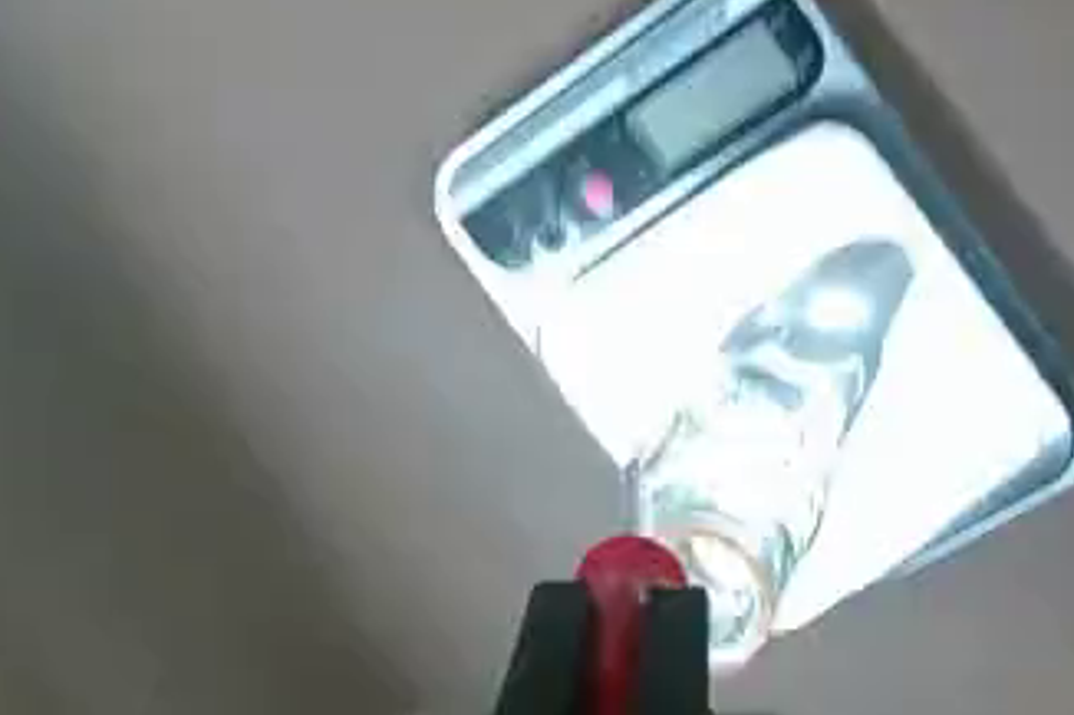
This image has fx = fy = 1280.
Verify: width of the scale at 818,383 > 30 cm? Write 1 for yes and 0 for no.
0
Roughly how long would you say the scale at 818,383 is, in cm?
20.5 cm
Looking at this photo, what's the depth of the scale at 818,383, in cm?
40.8 cm
